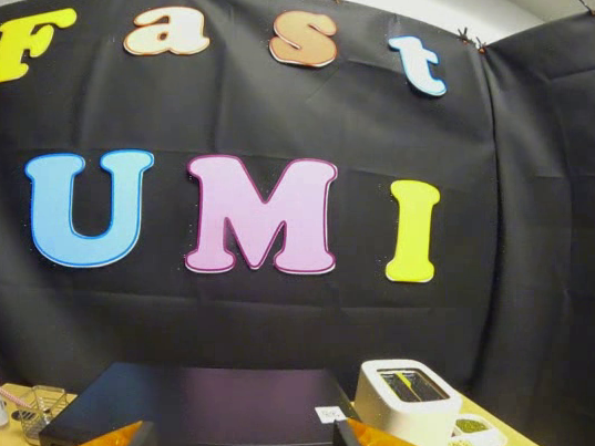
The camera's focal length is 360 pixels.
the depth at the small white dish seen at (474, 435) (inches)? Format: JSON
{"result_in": 19.0}
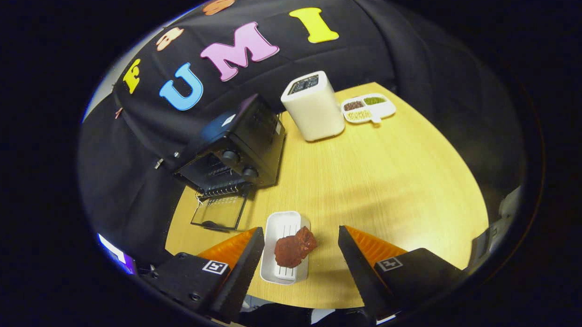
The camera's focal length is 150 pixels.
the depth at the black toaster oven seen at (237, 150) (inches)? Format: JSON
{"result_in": 11.7}
